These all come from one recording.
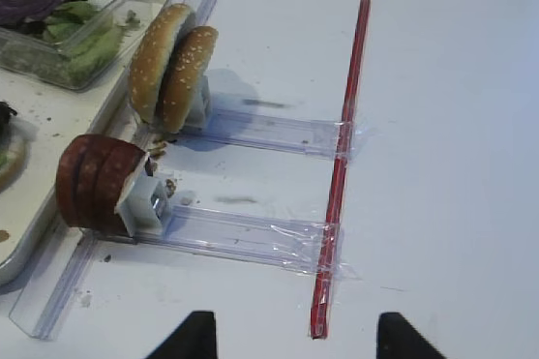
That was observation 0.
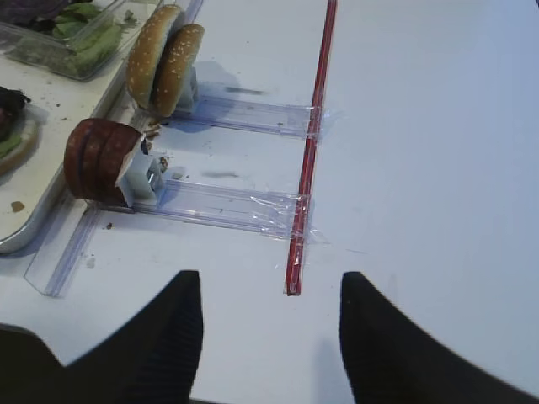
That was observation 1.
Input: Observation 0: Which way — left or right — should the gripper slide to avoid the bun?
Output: Right.
